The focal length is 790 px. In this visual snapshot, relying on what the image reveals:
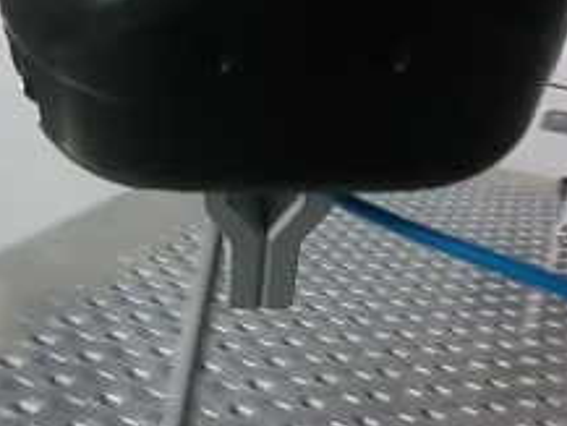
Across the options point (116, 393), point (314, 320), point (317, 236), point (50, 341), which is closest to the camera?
point (116, 393)

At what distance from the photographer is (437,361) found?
1.098ft

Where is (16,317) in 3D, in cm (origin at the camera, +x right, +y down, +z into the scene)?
(-10.4, 4.1, 30.1)

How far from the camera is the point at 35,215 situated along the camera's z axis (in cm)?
142.1

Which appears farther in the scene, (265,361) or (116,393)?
(265,361)

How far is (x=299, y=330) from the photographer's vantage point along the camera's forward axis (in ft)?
1.11

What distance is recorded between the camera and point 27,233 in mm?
1438

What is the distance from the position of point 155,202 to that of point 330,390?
0.659 ft

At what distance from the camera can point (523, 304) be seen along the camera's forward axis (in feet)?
1.36

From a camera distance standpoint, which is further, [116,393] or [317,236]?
[317,236]

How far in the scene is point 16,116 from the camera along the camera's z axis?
4.502 feet

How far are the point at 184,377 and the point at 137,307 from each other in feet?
0.34

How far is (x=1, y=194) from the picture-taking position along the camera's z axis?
1431 millimetres

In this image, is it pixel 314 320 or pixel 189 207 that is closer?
pixel 314 320

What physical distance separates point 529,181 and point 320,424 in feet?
1.49

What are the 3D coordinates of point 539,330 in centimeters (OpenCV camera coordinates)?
(11.9, 5.5, 38.7)

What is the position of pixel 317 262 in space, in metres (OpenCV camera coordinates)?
(0.018, 0.026, 0.417)

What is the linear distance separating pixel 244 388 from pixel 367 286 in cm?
12.9

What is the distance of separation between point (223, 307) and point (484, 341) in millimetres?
117

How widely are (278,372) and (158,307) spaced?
0.211 ft

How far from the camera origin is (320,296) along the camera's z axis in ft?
1.23

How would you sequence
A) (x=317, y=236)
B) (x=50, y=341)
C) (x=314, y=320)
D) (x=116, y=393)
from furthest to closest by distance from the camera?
(x=317, y=236) > (x=314, y=320) > (x=50, y=341) > (x=116, y=393)

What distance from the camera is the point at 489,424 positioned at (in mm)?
296
